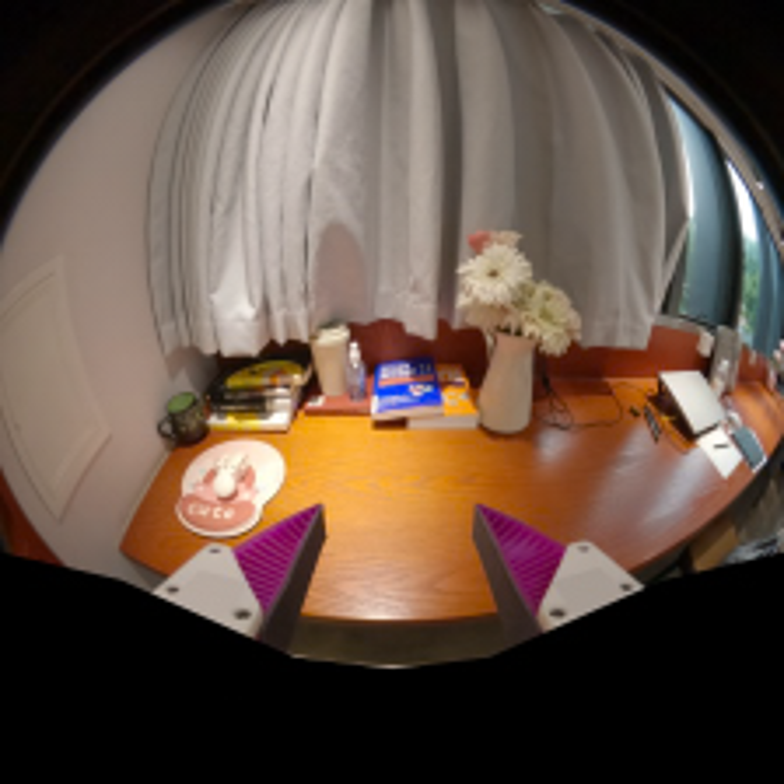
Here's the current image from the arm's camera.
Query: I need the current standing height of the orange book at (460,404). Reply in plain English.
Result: Its top is 0.045 meters up.
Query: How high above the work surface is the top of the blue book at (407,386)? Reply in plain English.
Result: Its top is 0.063 meters up.
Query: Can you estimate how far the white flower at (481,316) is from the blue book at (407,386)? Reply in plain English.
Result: They're about 0.244 meters apart.
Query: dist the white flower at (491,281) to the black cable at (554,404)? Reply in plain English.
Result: approx 0.415 meters
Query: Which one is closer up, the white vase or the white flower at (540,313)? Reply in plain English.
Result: The white flower sits closer.
